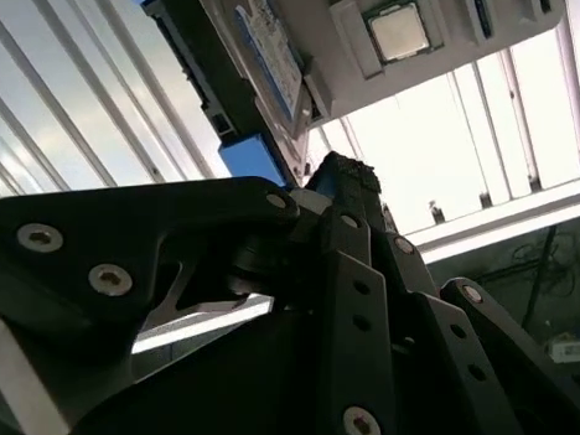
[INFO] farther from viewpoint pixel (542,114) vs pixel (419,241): pixel (419,241)
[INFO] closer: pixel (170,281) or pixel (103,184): pixel (170,281)
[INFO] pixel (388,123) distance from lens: 37 centimetres
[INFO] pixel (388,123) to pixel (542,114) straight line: 11 centimetres
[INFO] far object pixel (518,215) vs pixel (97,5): pixel (518,215)
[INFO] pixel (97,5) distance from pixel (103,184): 14 centimetres
